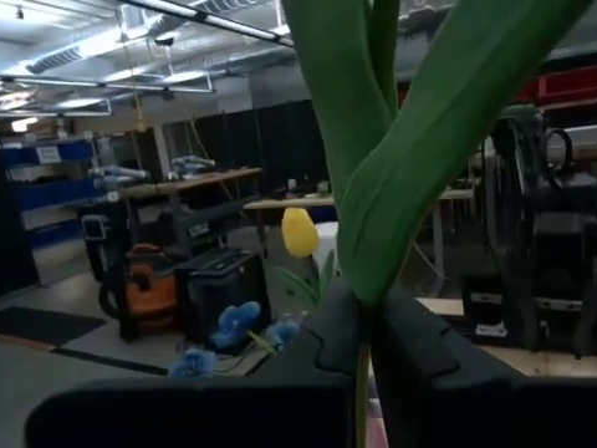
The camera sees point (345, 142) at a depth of 10 centimetres.
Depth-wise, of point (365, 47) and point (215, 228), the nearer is point (365, 47).
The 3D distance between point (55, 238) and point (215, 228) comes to 183 centimetres.
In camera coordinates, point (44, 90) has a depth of 502 centimetres.
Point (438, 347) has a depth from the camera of 6 centimetres.
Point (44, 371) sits 268 centimetres from the camera.
